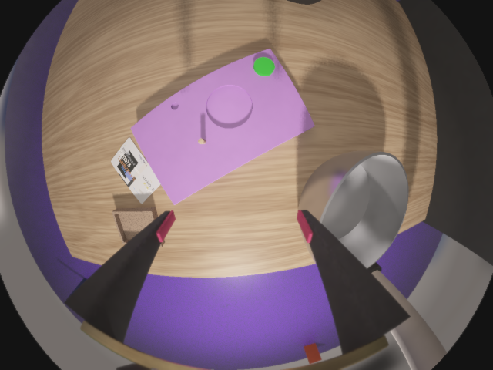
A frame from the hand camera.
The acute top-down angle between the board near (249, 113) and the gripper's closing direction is 28°.
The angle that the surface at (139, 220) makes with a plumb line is 90°.
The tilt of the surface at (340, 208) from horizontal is 0°.
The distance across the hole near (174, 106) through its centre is 1 cm.
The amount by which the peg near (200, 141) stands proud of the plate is 2 cm.
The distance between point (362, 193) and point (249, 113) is 23 cm.
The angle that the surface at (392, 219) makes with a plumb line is 3°.
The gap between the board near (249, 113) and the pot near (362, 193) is 5 cm.
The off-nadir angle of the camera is 15°.
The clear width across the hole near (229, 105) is 5 cm.
